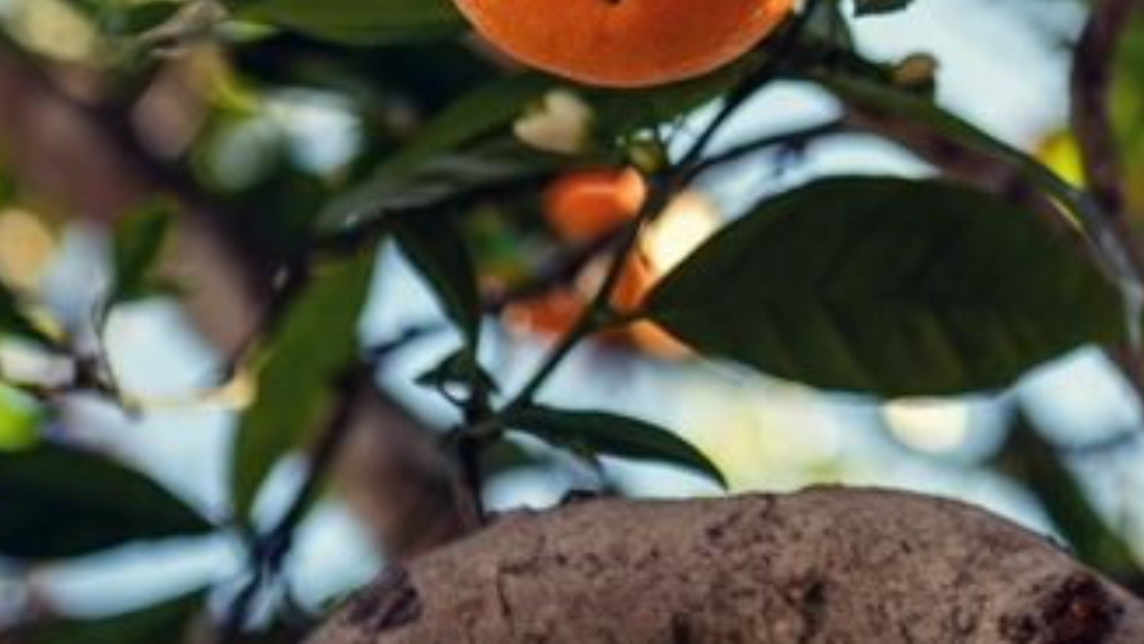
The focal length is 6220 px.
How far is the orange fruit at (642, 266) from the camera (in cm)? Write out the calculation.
Opposite edges: (504, 310), (690, 353)
True span ≈ 5.1 cm
Span in pixels = sqrt((690 - 504)^2 + (353 - 310)^2) = 191 px
Depth = focal length * true span / span in pixels = 6220 * 5.1 / 191 = 166.1 cm
